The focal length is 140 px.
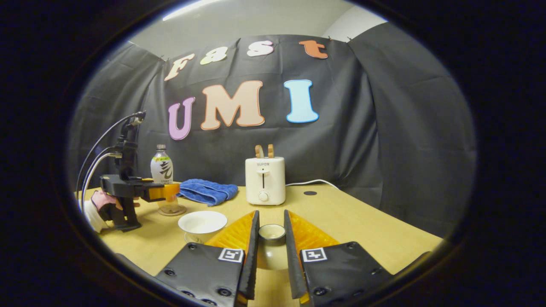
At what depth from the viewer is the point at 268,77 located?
0.72 metres

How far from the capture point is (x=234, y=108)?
0.74 metres

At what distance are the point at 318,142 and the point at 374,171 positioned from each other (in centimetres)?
43.7

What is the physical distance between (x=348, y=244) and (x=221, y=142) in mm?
813

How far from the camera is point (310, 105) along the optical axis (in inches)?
28.21

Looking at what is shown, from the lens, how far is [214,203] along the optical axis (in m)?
0.43

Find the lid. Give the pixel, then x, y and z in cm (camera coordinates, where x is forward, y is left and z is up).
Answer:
(271, 245), at (9.9, 0.1, -9.1)

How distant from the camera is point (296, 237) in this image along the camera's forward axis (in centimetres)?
8.9

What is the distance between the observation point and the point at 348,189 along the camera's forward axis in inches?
28.18

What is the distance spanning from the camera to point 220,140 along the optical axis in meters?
0.77

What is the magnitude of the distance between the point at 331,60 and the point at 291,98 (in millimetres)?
507

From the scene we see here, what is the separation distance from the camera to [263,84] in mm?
728

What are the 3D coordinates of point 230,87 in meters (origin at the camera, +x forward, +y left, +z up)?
(0.736, 0.273, 0.501)

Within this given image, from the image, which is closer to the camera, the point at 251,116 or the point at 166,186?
the point at 166,186

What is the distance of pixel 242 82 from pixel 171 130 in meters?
0.65

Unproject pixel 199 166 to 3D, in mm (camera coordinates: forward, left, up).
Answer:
(790, 480, -70)

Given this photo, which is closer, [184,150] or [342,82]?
[342,82]

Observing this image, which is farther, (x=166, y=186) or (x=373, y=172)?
(x=373, y=172)
